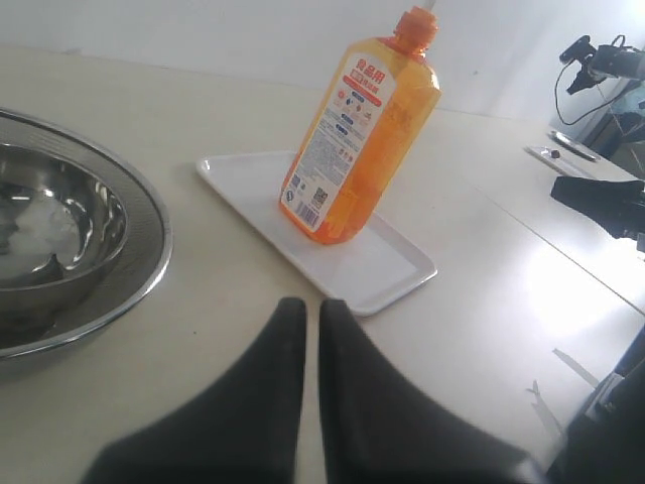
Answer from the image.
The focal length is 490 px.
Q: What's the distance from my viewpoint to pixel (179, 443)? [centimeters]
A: 5.6 centimeters
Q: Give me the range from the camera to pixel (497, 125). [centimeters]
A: 139.4 centimeters
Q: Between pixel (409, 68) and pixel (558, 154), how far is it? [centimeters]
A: 114.8 centimeters
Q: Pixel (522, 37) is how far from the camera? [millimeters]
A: 1238 millimeters
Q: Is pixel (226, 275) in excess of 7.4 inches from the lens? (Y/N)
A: Y
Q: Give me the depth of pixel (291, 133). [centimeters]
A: 73.5 centimeters
